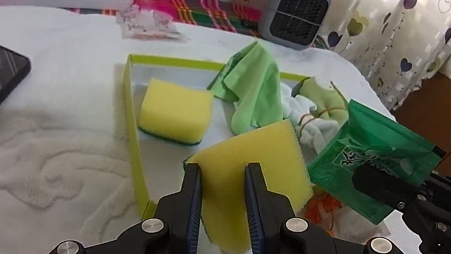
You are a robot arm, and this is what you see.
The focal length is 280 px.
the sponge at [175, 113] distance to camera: 22 cm
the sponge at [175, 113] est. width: 6 cm
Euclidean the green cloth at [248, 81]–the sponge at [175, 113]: 9 cm
